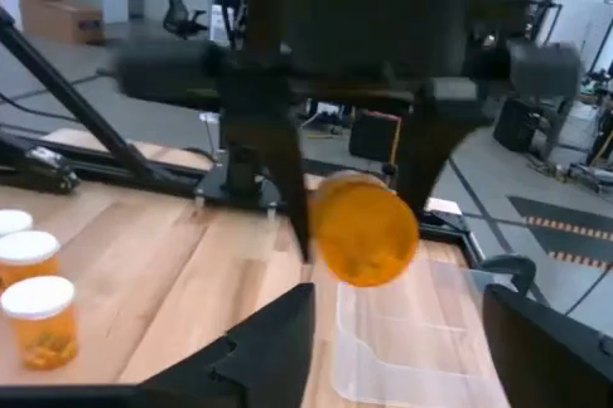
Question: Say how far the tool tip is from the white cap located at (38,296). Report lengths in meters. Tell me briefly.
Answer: Roughly 0.337 m.

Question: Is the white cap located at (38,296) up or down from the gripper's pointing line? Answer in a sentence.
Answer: You'd move down.

